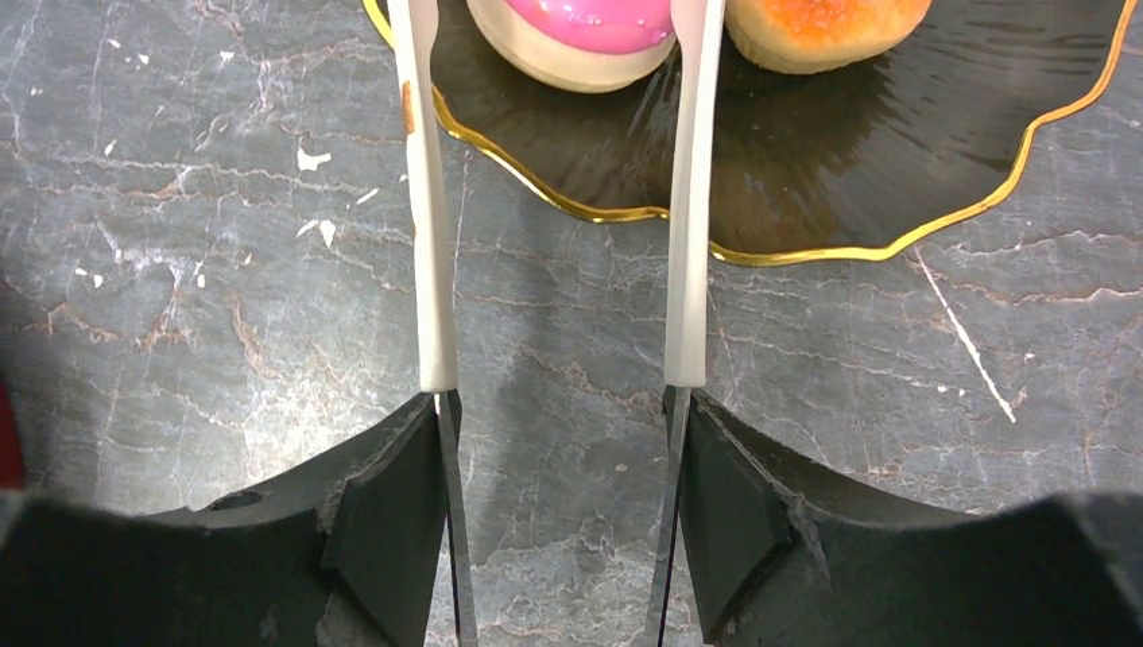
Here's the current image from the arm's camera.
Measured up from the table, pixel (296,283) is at 0 inches.
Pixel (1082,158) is 0 inches above the table.
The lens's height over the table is 8 inches.
